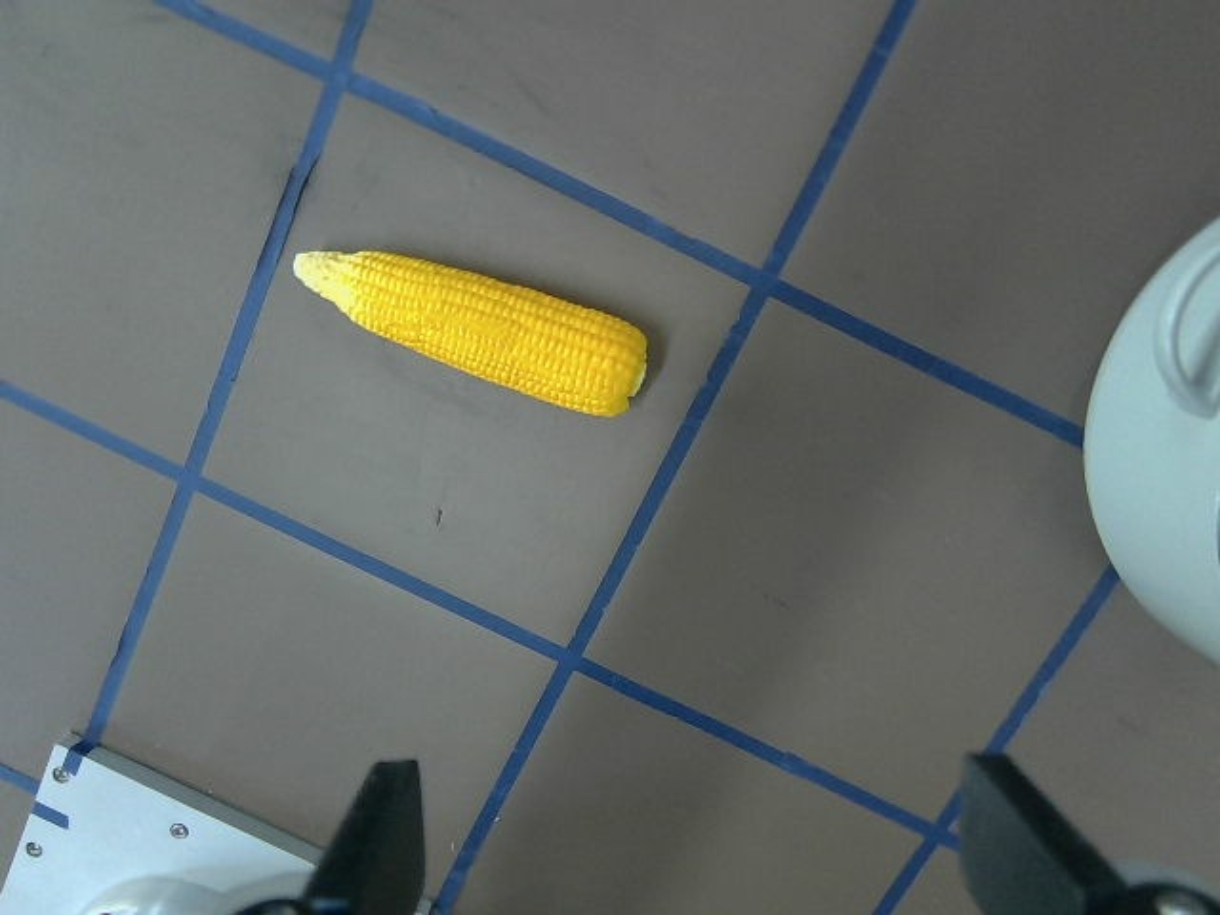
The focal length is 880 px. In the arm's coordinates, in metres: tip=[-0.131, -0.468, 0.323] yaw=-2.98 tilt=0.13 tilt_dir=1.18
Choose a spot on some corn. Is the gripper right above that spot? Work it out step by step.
Corn: at (565, 353)
Going straight down, the gripper lands at: (679, 436)
Gap right in the picture ≈ -0.055 m
Gap up in the picture ≈ 0.048 m
Picture right, in the arm's axes = (cos(yaw), sin(yaw)) = (cos(-2.98), sin(-2.98)) = (-0.987, -0.161)
Picture up, in the arm's axes = (-sin(yaw), cos(yaw)) = (0.161, -0.987)
Move = gap right × picture right + gap up × picture up = -0.055 × (-0.987, -0.161) + 0.048 × (0.161, -0.987) = (0.062, -0.039) m
Target = tip + move = (-0.131, -0.468) + (0.062, -0.039) = (-0.069, -0.507) m
Distance to move = √(0.062² + (-0.039)²) = 0.073 m
Lined up (within 0.02 m)? 0.073 ≥ 0.02, so no
